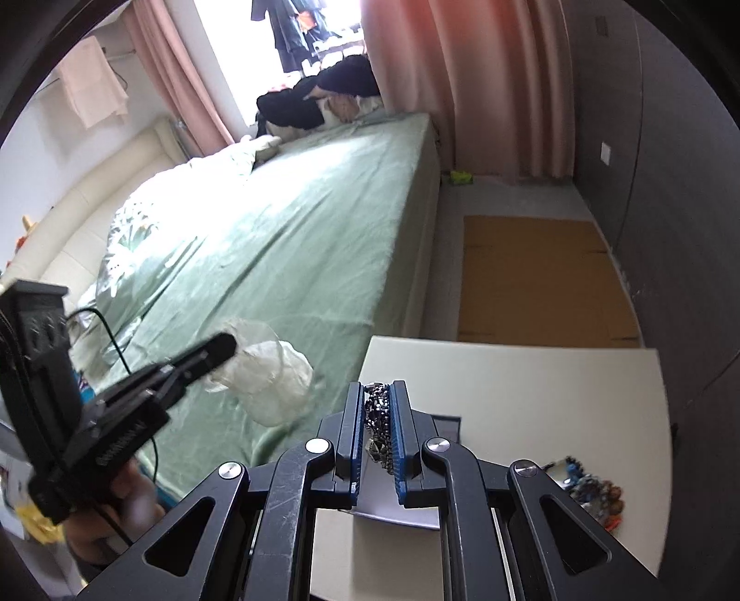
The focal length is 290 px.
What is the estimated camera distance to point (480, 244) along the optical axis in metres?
1.09

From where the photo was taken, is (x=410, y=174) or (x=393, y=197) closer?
(x=393, y=197)

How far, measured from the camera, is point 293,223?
2.268 ft

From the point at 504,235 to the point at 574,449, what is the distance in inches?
41.34

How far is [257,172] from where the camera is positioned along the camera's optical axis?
1195mm

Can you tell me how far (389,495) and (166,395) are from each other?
248mm

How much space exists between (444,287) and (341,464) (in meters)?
0.97

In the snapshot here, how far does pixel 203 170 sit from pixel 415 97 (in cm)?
110.6

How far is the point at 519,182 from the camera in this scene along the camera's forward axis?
51.85 inches

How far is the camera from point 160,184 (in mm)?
882

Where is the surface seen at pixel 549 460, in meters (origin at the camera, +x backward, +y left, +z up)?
(-0.236, -0.189, -0.154)

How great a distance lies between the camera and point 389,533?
235 millimetres

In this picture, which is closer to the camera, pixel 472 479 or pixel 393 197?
pixel 472 479

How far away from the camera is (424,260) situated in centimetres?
84.5

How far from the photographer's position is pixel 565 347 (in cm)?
72.8

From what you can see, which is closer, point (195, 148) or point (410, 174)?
point (410, 174)

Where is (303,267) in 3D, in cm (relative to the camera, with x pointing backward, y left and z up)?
(-54.9, 14.1, 10.0)

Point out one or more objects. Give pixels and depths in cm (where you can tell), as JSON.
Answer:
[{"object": "dark bracelet", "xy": [379, 416]}, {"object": "desk", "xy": [532, 393], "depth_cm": 28.9}, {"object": "clear plastic bag", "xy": [273, 375]}]
